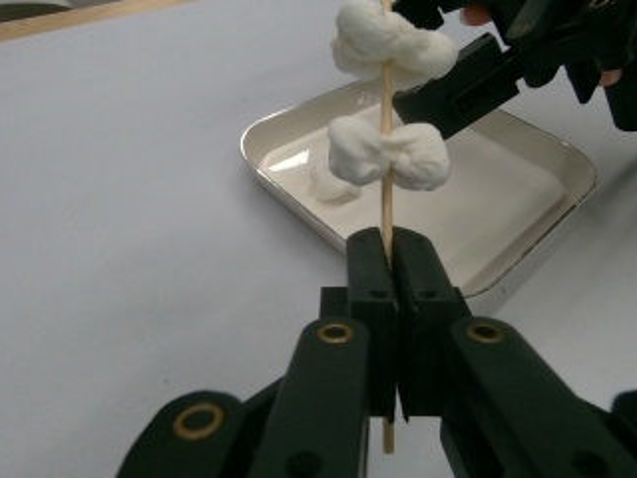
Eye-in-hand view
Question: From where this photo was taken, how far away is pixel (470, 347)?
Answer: 0.06 meters

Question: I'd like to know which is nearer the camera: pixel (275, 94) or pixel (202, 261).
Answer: pixel (202, 261)

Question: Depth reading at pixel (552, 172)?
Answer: 0.24 meters

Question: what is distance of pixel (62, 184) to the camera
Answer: 0.23 meters

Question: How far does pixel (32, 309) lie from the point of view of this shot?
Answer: 0.18 meters

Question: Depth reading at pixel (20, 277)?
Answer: 0.19 meters

